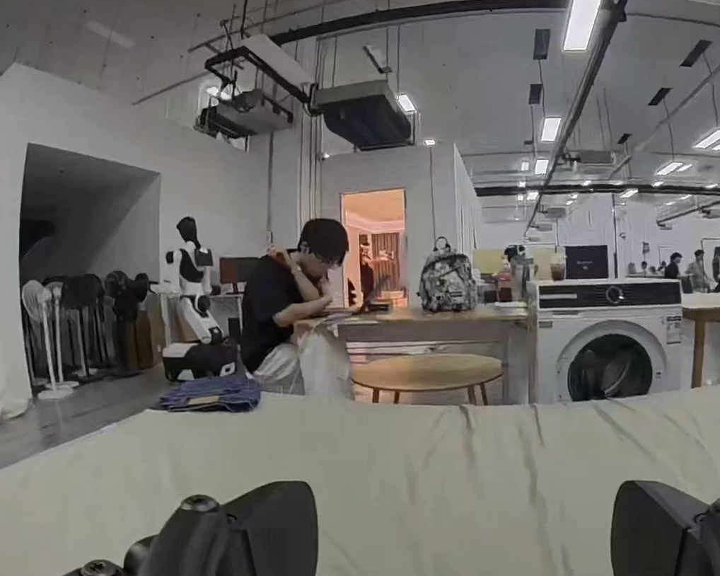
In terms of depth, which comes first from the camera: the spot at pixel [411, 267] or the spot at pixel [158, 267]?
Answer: The spot at pixel [158, 267]
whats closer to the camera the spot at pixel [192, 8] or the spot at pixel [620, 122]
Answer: The spot at pixel [192, 8]
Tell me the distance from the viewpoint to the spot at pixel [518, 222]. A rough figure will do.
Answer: Roughly 8.1m
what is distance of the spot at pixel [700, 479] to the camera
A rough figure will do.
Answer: Roughly 0.4m
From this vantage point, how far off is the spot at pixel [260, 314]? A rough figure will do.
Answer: Roughly 1.7m
